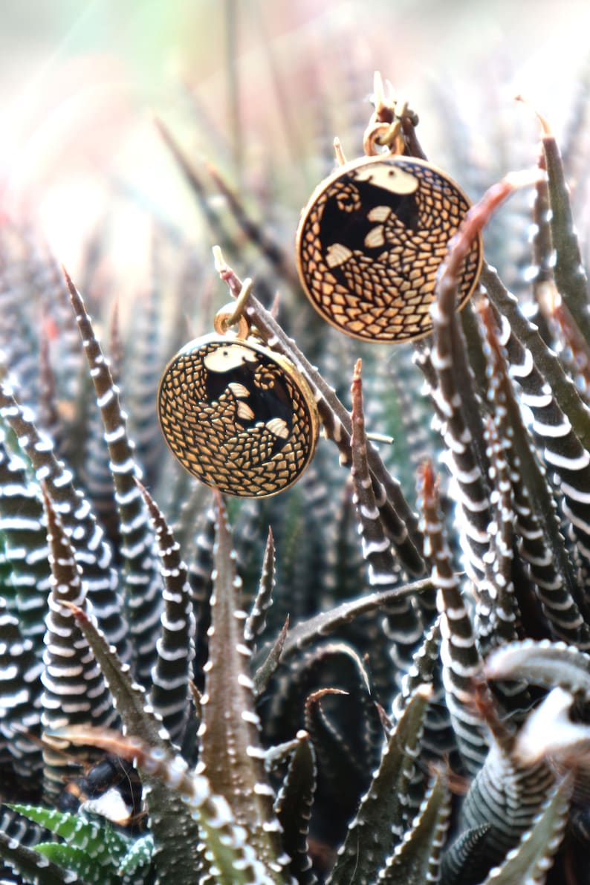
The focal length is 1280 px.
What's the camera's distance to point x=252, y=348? 134 millimeters.
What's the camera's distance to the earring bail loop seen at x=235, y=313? 134 millimeters.
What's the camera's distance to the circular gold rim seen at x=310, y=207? 131 millimeters.
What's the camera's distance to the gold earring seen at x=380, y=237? 131 millimeters.
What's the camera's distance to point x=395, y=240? 131 millimeters.
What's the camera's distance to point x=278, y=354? 133 millimeters.
